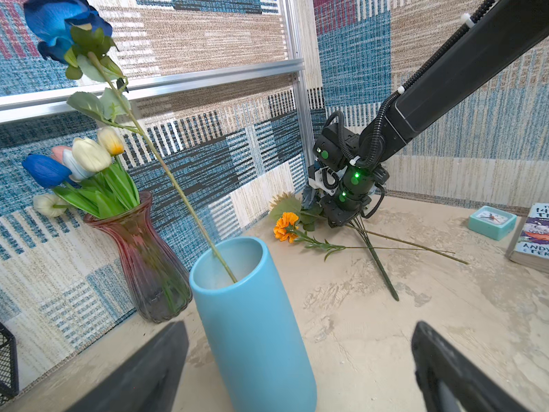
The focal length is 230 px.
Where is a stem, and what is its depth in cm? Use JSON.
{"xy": [91, 54], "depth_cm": 24.8}
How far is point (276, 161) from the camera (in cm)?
78.5
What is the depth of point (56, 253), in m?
0.41
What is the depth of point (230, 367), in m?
0.20
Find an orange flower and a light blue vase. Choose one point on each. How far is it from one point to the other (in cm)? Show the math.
Orange flower: pixel (287, 220), depth ≈ 58.5 cm
Light blue vase: pixel (252, 333), depth ≈ 19.3 cm
Difference in the image plane ≈ 5.8 cm
Depth difference = 58.5 - 19.3 = 39.2 cm
Distance = √(difference in the image plane² + depth difference²) = √(5.8² + 39.2²) = 39.6 cm
